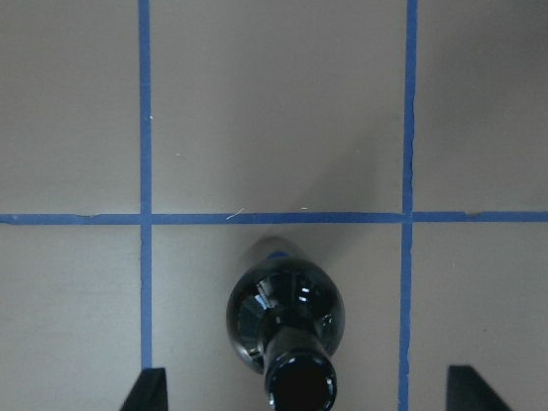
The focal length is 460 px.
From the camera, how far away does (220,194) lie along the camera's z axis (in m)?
0.420

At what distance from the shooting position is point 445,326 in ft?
1.416

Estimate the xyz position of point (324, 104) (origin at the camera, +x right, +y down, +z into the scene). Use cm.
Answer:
(4.6, -9.2, 42.0)

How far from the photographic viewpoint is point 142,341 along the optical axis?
0.423m

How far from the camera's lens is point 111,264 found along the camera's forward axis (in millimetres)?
419

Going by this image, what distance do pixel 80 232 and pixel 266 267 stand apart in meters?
0.223

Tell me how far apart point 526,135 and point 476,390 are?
36.7 cm

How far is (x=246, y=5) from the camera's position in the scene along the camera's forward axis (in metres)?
0.414

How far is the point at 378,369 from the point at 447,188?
182mm

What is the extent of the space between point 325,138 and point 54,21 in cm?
26.4

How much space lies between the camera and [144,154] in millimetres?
416

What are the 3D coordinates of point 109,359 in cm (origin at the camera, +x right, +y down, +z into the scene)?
(-15.3, 14.4, 42.3)

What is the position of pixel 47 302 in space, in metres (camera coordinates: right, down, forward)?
(-0.209, 0.089, 0.419)

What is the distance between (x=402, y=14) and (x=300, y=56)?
101mm

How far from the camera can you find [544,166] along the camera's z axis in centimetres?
42.8

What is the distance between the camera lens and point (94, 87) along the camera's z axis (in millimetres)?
413

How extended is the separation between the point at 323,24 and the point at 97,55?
20.6 cm

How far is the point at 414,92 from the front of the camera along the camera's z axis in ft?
1.384
